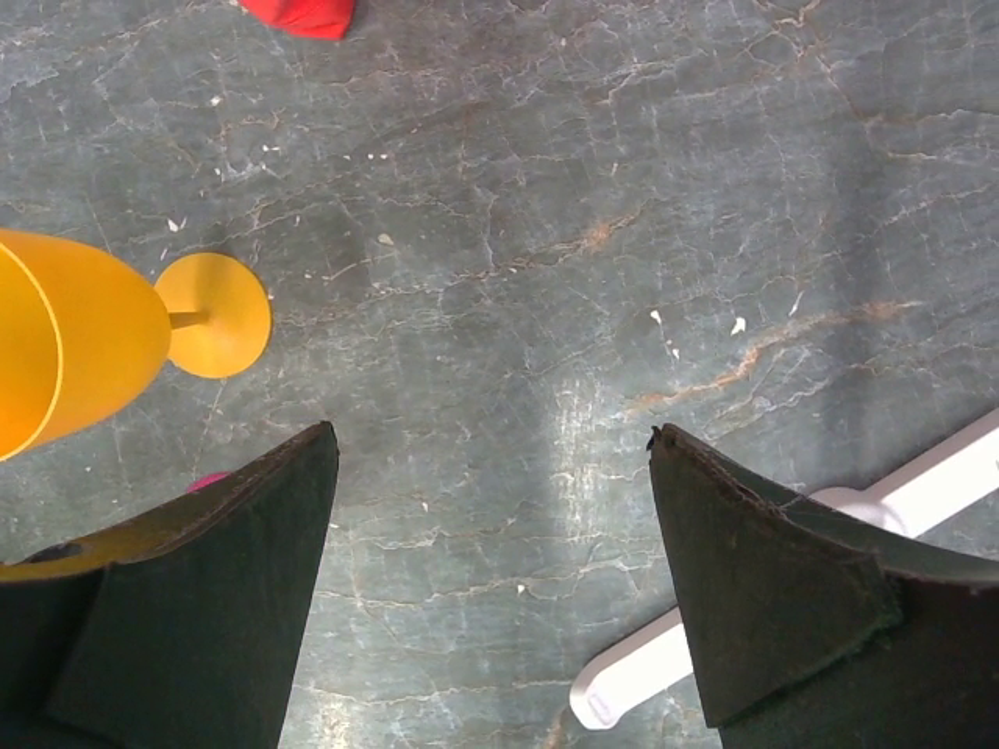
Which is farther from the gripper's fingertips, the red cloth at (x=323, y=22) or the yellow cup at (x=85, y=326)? the red cloth
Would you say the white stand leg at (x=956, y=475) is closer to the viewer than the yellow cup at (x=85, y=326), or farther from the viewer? farther
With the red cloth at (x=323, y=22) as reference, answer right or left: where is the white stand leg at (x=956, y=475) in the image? right
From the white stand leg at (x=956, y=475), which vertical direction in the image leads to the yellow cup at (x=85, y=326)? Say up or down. up
